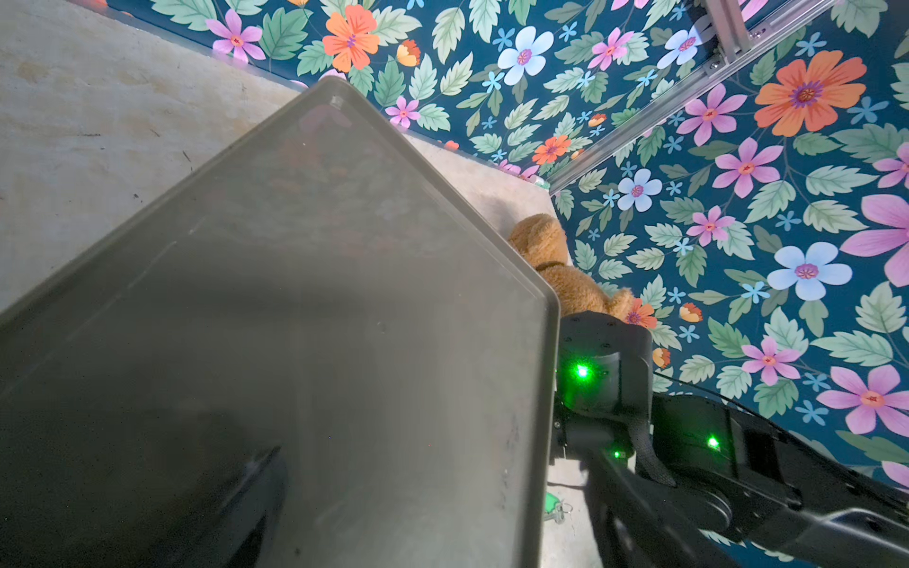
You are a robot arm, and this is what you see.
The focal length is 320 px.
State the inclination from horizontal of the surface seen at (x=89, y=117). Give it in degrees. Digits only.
0
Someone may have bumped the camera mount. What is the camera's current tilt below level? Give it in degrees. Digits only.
43
